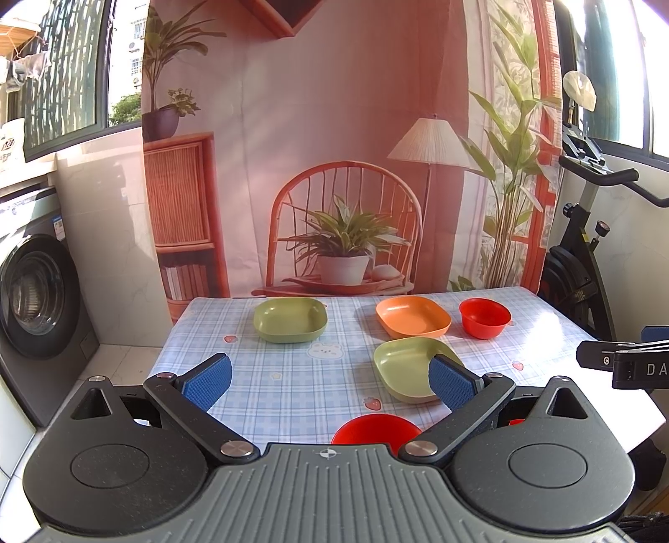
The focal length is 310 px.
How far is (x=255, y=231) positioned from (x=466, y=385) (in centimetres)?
76.3

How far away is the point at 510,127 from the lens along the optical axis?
720 mm

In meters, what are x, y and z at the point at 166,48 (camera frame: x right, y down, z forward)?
(-0.417, -0.606, 0.552)

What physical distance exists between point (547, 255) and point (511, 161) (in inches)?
18.72

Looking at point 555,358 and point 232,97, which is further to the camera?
point 232,97

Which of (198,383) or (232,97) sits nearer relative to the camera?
(198,383)

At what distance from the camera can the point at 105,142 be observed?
3.093ft

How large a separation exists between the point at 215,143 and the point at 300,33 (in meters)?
0.35

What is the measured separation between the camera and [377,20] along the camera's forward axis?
22.59 inches

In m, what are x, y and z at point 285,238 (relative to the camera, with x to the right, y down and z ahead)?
(-0.112, -0.118, 0.818)

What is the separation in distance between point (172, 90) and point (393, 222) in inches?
27.24

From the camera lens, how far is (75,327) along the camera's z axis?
1039mm

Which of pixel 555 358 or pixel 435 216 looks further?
pixel 435 216

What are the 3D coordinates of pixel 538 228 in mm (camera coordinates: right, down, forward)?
(706, -184, 868)

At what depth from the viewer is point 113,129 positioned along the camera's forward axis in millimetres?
931

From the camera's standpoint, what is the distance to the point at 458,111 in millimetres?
695

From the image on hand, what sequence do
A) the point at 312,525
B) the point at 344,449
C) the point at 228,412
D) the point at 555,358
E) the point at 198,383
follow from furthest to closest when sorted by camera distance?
the point at 555,358 → the point at 228,412 → the point at 198,383 → the point at 344,449 → the point at 312,525

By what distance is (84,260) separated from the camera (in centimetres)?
112.7

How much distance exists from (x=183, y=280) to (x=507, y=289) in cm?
93.9

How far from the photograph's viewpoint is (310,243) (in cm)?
83.0

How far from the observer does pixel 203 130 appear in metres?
0.67

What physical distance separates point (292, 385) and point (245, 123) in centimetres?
60.4

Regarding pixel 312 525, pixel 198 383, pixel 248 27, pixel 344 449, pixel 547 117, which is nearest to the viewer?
pixel 312 525
